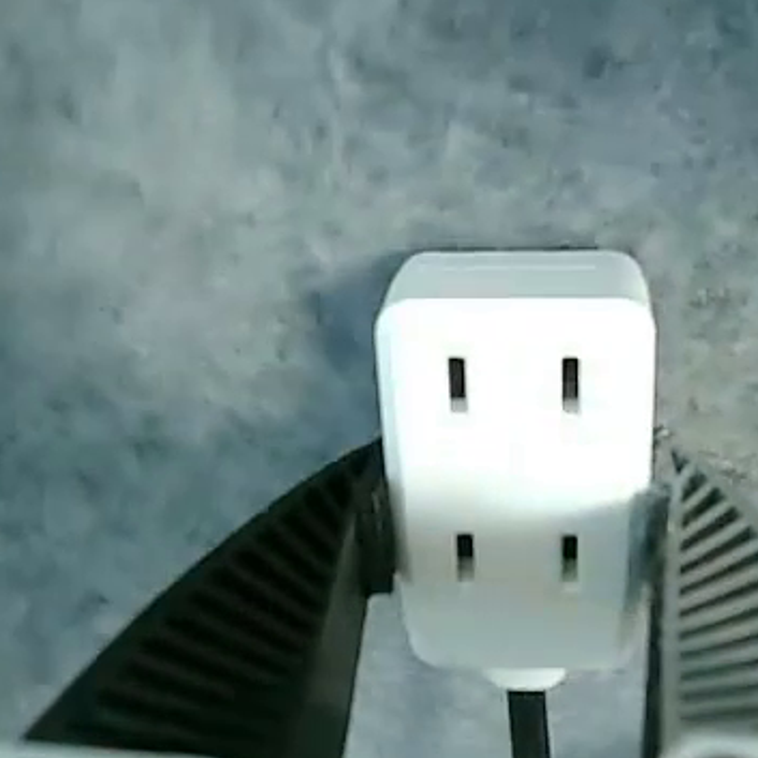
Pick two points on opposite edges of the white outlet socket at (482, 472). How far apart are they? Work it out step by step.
Physical span ≈ 3.3 cm
Endpoints: (387, 474), (651, 470)
Span in pixels = √((651 − 387)² + (474 − 470)²) = 264 px
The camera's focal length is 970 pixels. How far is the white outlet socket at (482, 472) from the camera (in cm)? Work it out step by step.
Distance from the camera = focal length × physical span / span in pixels = 970 × 3.3 / 264 = 12.1 cm
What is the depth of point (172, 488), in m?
0.152
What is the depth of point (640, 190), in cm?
13.0
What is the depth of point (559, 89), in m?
0.123
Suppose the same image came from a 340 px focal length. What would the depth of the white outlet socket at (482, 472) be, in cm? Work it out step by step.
Distance from the camera = focal length × physical span / span in pixels = 340 × 3.3 / 264 = 4.2 cm
